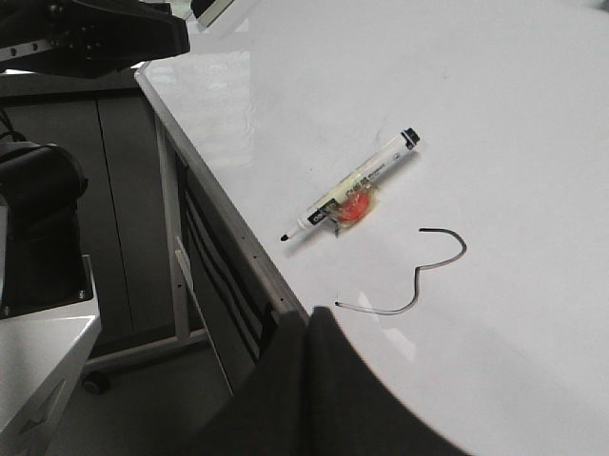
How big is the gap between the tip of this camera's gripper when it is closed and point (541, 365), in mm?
188

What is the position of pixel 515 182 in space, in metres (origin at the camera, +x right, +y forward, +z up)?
(0.137, 0.311, 0.023)

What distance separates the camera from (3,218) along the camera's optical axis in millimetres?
412

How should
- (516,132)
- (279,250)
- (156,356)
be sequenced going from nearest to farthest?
(516,132) < (279,250) < (156,356)

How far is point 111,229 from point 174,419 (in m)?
0.489

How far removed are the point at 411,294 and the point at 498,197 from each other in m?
0.087

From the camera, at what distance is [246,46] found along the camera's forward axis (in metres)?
0.660

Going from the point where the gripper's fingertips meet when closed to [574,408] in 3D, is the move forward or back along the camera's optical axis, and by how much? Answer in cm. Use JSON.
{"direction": "forward", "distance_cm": 11.5}

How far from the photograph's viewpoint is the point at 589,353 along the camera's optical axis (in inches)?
9.44

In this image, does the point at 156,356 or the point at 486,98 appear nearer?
the point at 486,98

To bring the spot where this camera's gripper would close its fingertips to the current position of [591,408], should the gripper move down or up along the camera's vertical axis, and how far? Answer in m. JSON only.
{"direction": "down", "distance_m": 0.061}

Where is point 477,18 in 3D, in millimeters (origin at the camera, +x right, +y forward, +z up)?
(146, 406, 173)

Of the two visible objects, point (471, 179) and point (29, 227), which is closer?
point (471, 179)

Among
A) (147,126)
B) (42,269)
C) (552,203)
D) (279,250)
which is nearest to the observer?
(552,203)

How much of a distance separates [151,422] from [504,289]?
3.584 ft

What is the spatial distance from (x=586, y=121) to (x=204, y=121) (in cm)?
46.3

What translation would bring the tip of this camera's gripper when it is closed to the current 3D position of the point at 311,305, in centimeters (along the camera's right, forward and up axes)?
(0.2, 24.5, -3.6)

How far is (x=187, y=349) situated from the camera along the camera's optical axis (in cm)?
131.0

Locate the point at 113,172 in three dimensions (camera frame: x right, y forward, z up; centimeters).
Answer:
(-43.7, 105.3, 10.3)

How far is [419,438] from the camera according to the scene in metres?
0.064

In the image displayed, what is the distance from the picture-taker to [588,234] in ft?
0.881

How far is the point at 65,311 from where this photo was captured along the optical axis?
0.485 m

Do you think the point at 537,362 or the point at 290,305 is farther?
the point at 290,305

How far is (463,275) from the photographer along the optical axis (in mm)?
301

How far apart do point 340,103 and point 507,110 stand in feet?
0.571

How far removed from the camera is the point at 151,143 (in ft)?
3.416

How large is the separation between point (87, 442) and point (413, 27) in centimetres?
114.5
